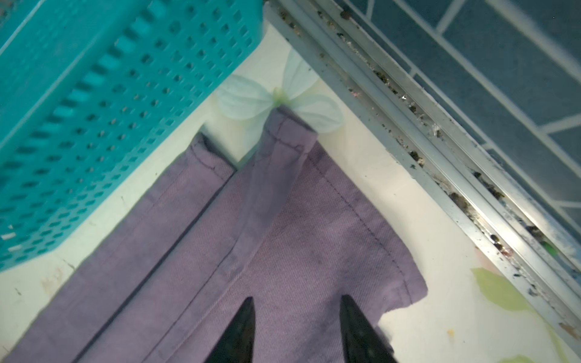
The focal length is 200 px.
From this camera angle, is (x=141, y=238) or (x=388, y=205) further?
(x=141, y=238)

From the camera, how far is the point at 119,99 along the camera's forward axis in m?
0.110

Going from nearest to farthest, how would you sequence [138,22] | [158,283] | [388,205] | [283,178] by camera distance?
[138,22] → [283,178] → [388,205] → [158,283]

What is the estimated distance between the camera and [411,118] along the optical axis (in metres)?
0.197

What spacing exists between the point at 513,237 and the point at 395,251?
0.105 metres

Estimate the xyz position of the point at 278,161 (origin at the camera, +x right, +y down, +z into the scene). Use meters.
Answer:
(-0.009, -0.015, 0.131)

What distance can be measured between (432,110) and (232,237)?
0.217m

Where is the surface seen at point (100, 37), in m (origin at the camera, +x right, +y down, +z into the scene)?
(-0.070, -0.051, 0.075)

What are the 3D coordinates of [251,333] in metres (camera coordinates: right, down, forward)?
(-0.017, 0.057, 0.085)

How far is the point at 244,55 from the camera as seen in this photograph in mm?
162

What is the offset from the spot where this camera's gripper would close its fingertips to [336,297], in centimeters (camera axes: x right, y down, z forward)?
(3.3, 2.9, 6.2)

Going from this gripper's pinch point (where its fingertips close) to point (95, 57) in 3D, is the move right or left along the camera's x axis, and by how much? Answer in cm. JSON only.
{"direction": "left", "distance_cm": 7.7}

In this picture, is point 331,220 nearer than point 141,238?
Yes

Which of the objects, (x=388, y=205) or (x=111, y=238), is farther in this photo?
(x=111, y=238)

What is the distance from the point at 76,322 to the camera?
194 millimetres

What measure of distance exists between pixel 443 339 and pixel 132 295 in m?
0.260

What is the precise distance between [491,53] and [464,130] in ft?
0.259

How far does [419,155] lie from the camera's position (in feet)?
0.581

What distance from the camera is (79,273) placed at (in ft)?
0.643

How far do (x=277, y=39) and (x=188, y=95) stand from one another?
3.39 inches

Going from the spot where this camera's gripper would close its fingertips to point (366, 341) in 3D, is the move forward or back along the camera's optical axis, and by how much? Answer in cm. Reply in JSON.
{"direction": "back", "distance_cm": 2.8}

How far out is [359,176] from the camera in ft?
0.528

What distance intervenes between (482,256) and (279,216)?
151 mm

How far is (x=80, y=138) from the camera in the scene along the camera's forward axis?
0.112 meters

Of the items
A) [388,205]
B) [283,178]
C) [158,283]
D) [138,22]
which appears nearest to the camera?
[138,22]

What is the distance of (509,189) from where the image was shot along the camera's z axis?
18.6 centimetres

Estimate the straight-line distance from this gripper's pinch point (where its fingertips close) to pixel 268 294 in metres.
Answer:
0.078
